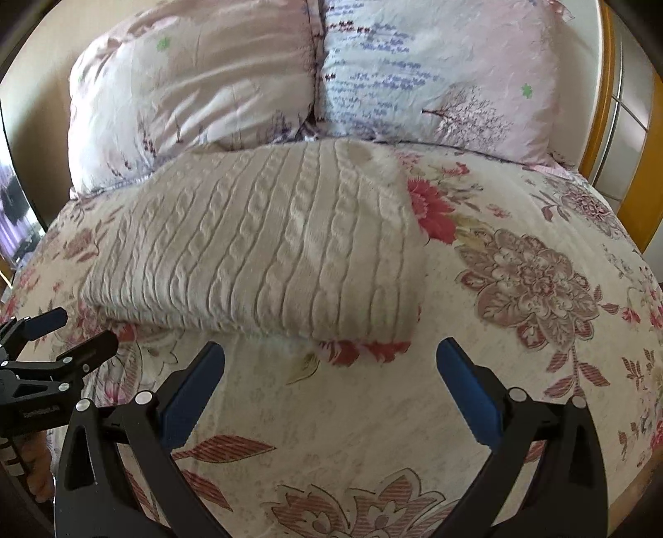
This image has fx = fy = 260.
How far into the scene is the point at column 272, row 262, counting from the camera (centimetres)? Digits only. 12.2
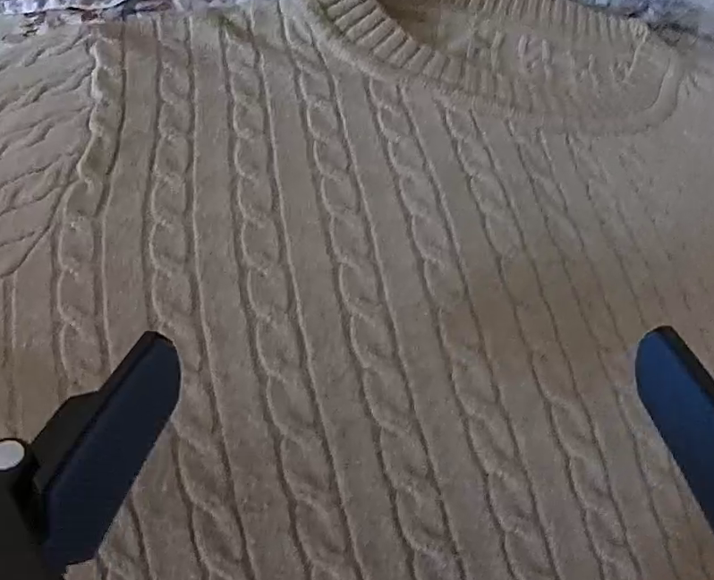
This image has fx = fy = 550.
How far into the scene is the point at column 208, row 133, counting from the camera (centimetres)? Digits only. 19.0
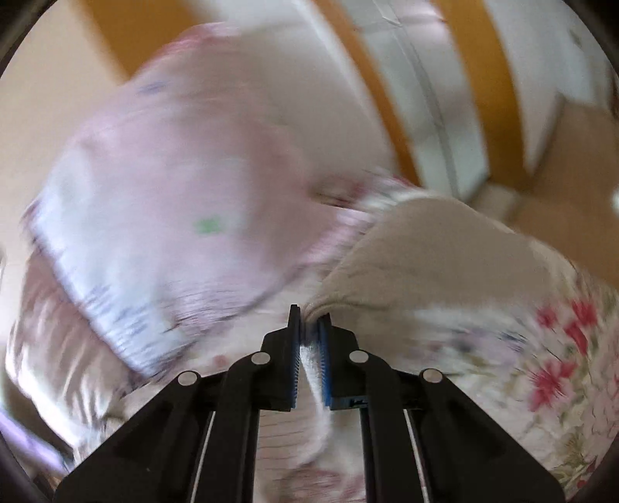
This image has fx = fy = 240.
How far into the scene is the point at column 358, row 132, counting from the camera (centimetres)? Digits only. 42.6
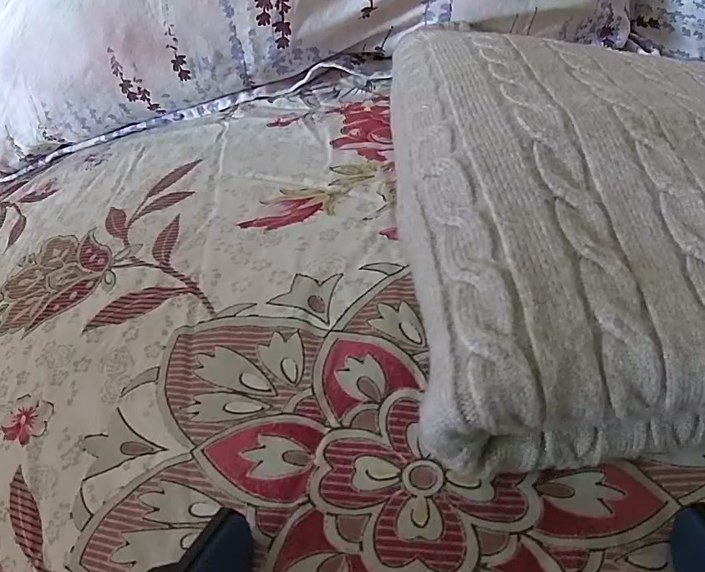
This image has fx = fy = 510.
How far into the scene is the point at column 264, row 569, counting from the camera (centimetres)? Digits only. 10.3
